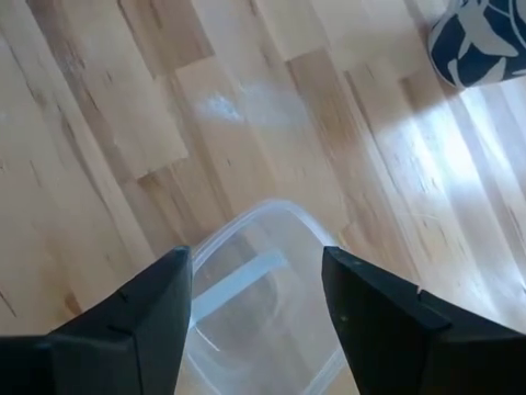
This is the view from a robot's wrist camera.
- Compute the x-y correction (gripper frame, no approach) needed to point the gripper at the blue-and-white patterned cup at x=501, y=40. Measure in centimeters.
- right: 17.3 centimeters and up: 7.2 centimeters
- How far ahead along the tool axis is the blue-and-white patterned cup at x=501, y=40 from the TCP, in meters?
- 0.163 meters
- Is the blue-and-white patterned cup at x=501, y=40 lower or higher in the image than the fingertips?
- higher
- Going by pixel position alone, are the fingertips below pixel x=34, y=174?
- yes
